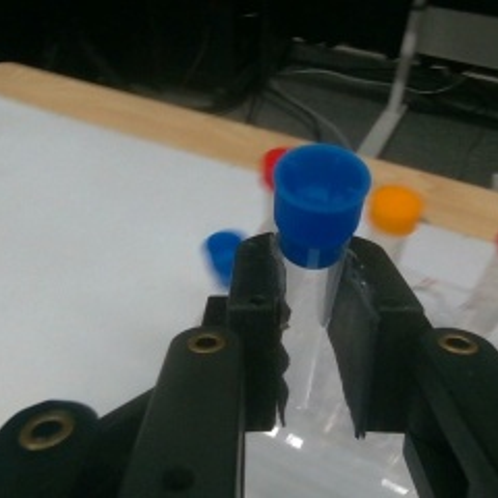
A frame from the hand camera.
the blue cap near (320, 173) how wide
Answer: around 1.2 centimetres
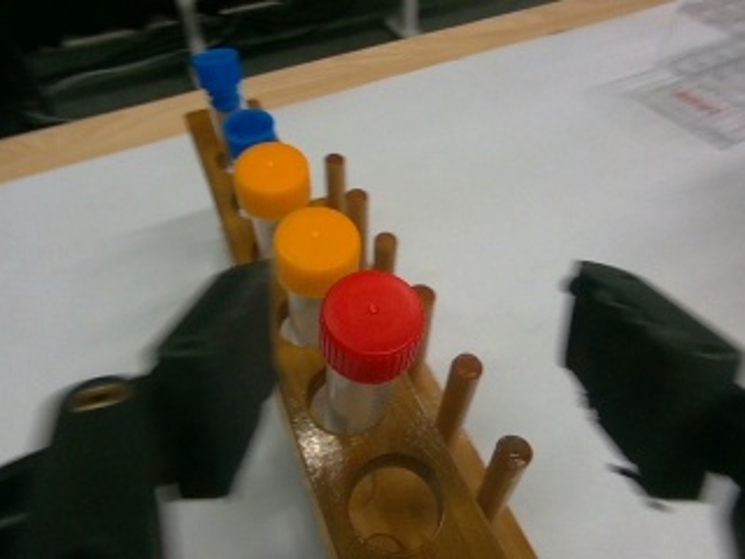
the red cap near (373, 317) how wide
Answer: around 1.9 centimetres
